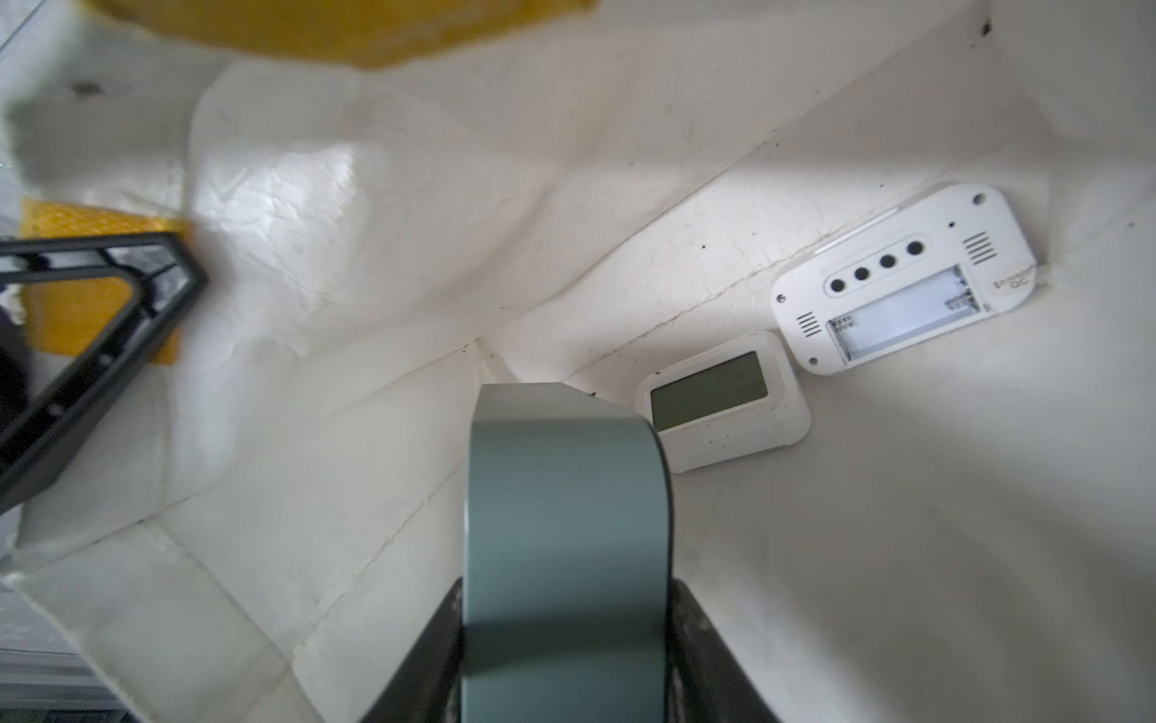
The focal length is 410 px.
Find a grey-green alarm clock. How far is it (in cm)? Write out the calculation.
Position in the image: (566, 531)
Edges: (464, 552), (671, 557)
Size in pixels = √((671 - 464)² + (557 - 552)²) = 207 px
Real size ≈ 3.8 cm
Depth = focal length × real size / size in pixels = 410 × 3.8 / 207 = 7.5 cm
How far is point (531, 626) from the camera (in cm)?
7.3
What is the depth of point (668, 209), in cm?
22.6
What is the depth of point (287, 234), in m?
0.109
